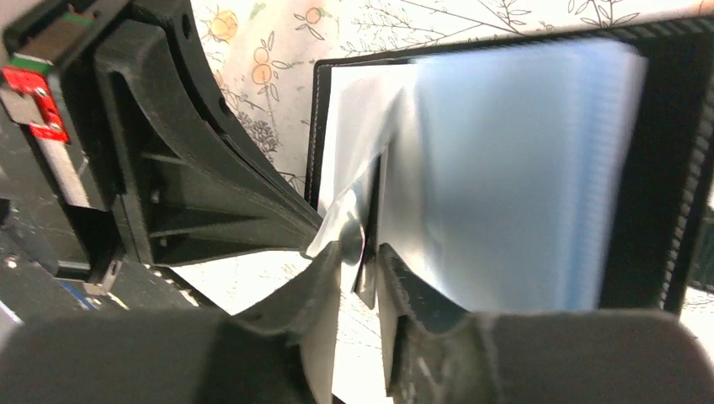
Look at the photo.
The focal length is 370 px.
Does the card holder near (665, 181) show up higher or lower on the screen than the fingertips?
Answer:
higher
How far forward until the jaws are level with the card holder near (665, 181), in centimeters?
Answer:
1.5
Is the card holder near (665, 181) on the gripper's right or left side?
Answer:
right
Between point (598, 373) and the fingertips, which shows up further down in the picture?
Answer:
point (598, 373)
